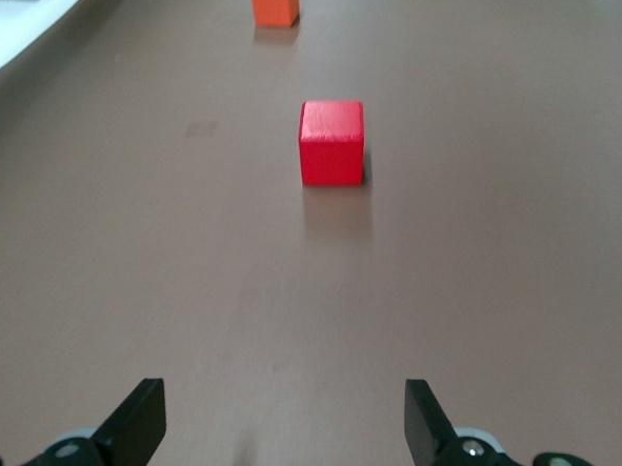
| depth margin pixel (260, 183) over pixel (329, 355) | 0.096 metres |
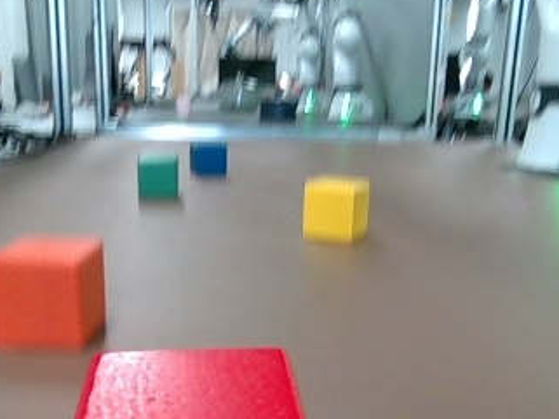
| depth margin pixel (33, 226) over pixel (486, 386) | 0.325 metres |
